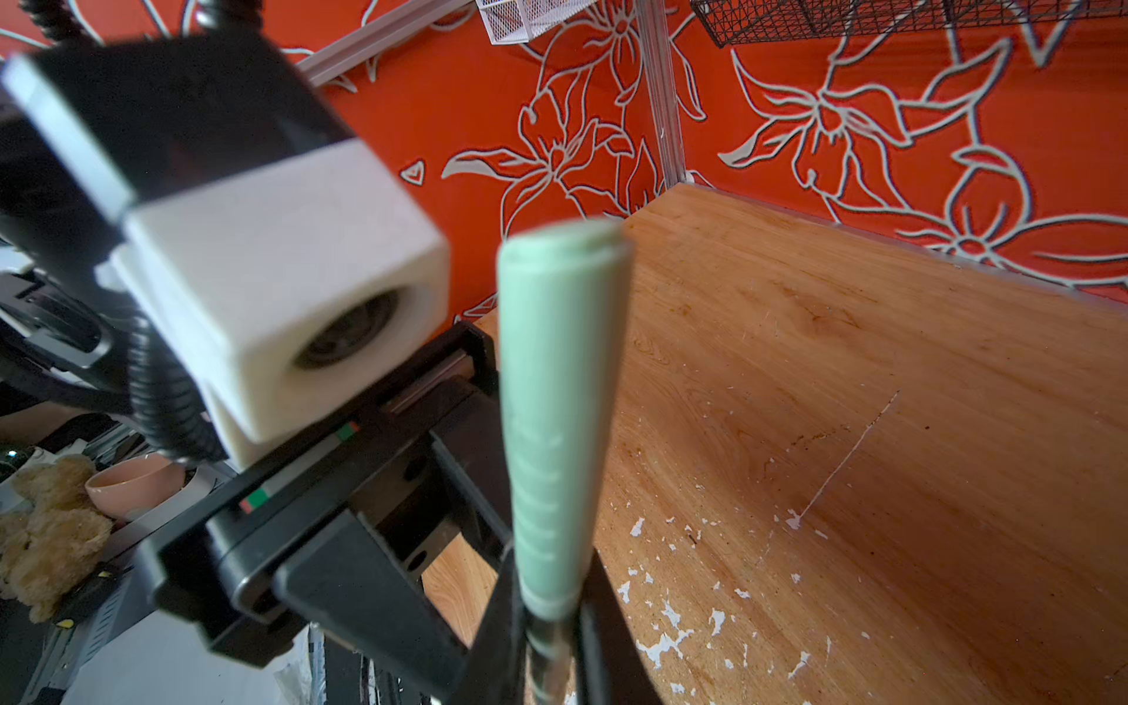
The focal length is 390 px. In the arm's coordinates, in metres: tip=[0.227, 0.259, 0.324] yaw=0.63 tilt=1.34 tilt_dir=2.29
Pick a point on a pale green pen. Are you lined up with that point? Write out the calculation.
Pale green pen: at (546, 331)
Spot straight below the gripper: (546, 566)
Offset right in the picture ≈ 0.025 m
Offset up in the picture ≈ -0.006 m (as if seen from straight overhead; perspective puts the point's pixel above the landing spot)
Picture right, in the arm's axes = (cos(yaw), sin(yaw)) = (cos(0.63), sin(0.63)) = (0.808, 0.589)
Picture up, in the arm's axes = (-sin(yaw), cos(yaw)) = (-0.589, 0.808)
Move = offset right × picture right + offset up × picture up = 0.025 × (0.808, 0.589) + (-0.006) × (-0.589, 0.808) = (0.024, 0.010) m
New position = tip + move = (0.227, 0.259) + (0.024, 0.010) = (0.251, 0.269) m
Distance to move = √(0.024² + 0.010²) = 0.026 m
Lined up (within 0.02 m)? 0.026 ≥ 0.02, so no
